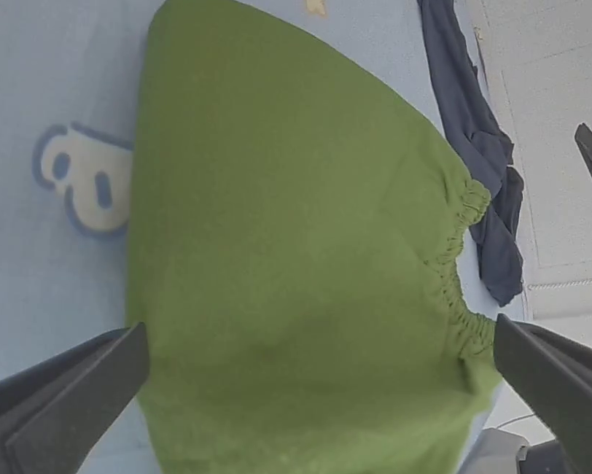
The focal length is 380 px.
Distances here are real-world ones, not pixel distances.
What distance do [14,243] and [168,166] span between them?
0.174 feet

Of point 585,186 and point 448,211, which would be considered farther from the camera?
point 585,186

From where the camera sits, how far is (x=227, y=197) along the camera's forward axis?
0.12m

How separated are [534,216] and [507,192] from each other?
13.12 inches

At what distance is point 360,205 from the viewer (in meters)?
0.18

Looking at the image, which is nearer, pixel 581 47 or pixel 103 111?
pixel 103 111

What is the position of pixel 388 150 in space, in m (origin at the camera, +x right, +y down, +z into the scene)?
(0.050, -0.046, 0.196)

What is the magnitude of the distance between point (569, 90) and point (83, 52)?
0.97 metres

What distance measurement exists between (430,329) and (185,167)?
188 millimetres

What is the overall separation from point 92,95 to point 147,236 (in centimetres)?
5.9

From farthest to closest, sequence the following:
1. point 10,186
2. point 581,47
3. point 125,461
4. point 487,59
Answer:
1. point 487,59
2. point 581,47
3. point 125,461
4. point 10,186

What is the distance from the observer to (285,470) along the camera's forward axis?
116 millimetres

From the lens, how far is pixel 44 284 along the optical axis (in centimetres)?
10.8

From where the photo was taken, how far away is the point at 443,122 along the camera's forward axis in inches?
17.64

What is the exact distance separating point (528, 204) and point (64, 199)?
91.6 centimetres

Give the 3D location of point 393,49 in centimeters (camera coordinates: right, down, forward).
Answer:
(10.0, -18.8, 34.5)

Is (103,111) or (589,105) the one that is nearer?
(103,111)

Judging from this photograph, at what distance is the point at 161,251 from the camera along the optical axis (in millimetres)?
108

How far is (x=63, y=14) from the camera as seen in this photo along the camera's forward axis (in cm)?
10.8

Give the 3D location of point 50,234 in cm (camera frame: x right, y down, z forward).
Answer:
(-7.7, 0.2, 11.0)

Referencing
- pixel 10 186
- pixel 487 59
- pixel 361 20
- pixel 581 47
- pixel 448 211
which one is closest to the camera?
pixel 10 186

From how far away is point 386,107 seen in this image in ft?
0.61

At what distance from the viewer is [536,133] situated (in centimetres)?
76.6
